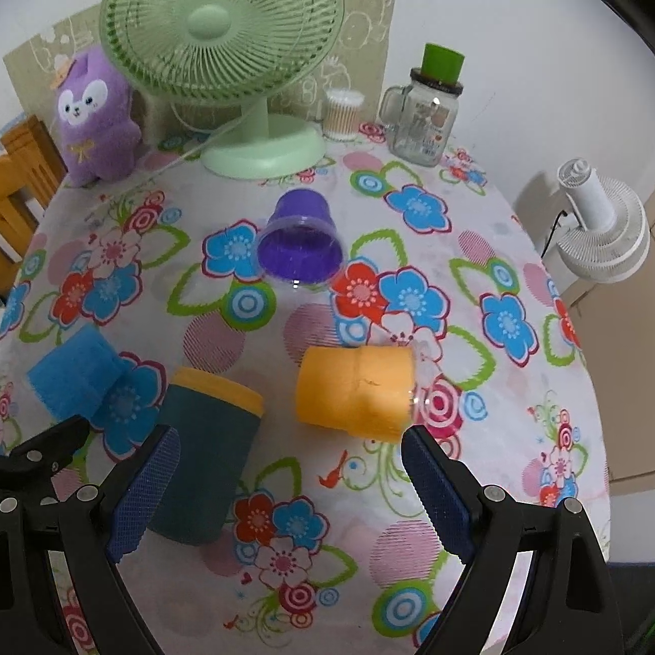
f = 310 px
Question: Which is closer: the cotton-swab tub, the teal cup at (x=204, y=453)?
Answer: The teal cup

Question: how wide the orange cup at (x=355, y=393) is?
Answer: 72 mm

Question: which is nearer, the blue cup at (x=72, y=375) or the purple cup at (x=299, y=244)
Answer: The blue cup

